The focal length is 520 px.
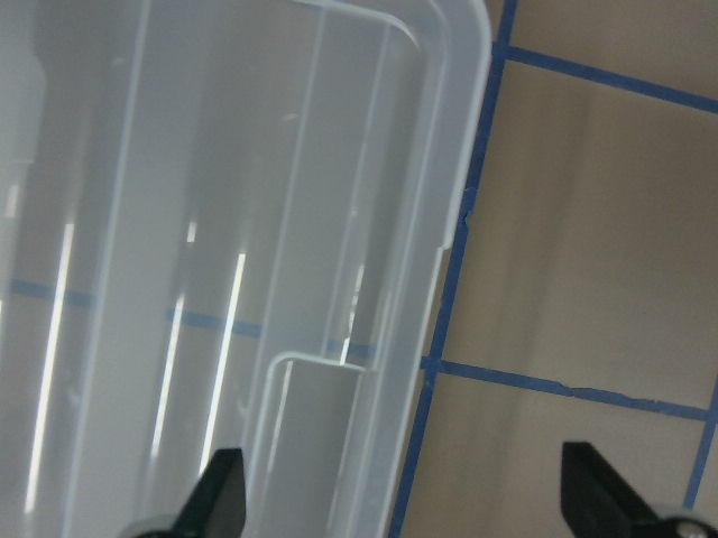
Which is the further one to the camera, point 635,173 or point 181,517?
point 635,173

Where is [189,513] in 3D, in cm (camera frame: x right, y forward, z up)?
(-3.7, 11.2, -5.3)

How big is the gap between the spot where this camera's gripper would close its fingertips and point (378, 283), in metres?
0.230

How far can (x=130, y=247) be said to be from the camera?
366 mm

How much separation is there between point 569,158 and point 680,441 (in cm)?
24.7

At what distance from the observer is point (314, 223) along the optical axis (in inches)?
14.83

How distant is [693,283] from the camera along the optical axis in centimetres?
40.7

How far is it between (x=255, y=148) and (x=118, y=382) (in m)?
0.195

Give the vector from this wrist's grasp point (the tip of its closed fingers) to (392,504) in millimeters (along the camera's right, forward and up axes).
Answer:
(12, 245, -126)

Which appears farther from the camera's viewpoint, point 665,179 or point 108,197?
point 665,179

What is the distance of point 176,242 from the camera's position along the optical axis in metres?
0.369

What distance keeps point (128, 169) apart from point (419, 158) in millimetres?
204

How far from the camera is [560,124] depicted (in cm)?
38.5

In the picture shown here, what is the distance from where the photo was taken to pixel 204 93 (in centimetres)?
36.0

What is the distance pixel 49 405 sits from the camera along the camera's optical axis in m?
0.373

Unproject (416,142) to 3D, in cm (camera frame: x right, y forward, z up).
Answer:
(4.0, 37.7, 9.1)

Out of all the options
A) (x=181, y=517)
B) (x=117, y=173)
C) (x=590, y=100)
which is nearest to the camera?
(x=181, y=517)

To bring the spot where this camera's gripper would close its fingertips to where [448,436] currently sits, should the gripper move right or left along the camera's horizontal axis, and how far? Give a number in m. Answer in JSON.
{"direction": "right", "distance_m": 0.055}

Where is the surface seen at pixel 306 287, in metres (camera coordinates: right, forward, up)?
(-0.040, 0.381, -0.014)

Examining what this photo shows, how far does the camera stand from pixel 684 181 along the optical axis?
0.398 m

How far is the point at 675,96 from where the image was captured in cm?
39.1

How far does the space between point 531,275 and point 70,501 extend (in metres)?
0.382

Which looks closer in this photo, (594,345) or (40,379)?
(40,379)

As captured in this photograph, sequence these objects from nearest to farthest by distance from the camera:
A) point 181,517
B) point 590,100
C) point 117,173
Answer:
point 181,517 → point 117,173 → point 590,100

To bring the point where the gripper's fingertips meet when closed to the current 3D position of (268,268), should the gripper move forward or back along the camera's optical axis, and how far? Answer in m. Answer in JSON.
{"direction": "forward", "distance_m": 0.217}

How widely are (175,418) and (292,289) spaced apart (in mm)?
128
